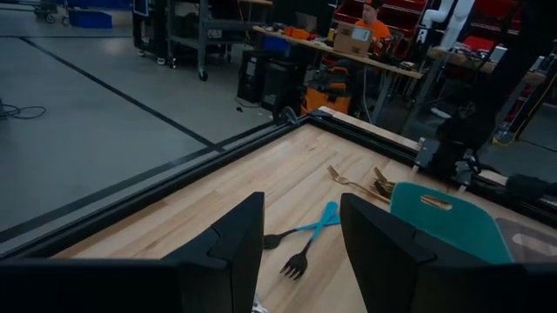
* **TCP approach offset of the fork at (294, 268):** 21 cm
* **jaw alignment to the black frame rail at (57, 240):** 27 cm left, 15 cm down
* **gripper-frame up/down to the fork at (294, 268):** 21 cm down
* **fingers to the black frame rail at (57, 240) forward along the gripper's pointing direction:** 18 cm
